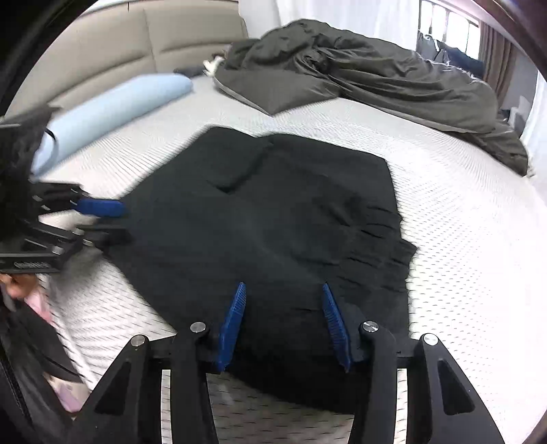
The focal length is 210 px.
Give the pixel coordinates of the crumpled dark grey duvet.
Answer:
[359, 68]

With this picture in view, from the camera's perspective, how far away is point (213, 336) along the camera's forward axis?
0.07 m
